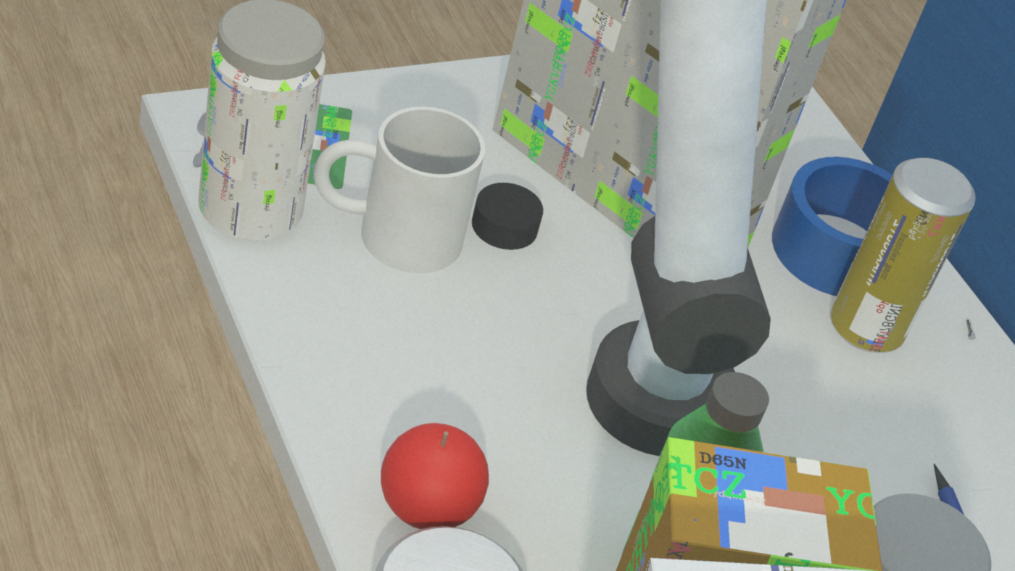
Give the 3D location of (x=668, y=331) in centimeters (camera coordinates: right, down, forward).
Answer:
(9.2, 2.6, 99.0)

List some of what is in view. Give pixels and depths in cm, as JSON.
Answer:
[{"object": "jar", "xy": [261, 119], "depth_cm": 105.1}]

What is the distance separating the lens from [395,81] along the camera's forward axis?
4.183 ft

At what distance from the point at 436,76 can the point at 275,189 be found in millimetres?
234

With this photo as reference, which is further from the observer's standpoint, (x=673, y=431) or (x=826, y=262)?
(x=826, y=262)

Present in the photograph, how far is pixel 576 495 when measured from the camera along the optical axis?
3.381ft

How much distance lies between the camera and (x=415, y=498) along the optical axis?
95.6cm

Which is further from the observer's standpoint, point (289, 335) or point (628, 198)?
point (628, 198)

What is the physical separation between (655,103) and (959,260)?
486 mm

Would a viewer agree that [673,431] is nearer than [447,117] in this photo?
Yes

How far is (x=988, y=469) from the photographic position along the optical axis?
1.110m

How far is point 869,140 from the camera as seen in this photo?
62.89 inches

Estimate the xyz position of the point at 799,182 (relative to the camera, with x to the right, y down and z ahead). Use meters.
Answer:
(0.201, -0.071, 1.203)

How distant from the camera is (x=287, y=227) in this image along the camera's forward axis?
1.129 metres

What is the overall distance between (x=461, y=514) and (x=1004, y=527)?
0.351 m

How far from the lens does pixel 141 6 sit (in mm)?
2270

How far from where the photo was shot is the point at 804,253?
1191mm

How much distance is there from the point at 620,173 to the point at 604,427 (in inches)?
7.91
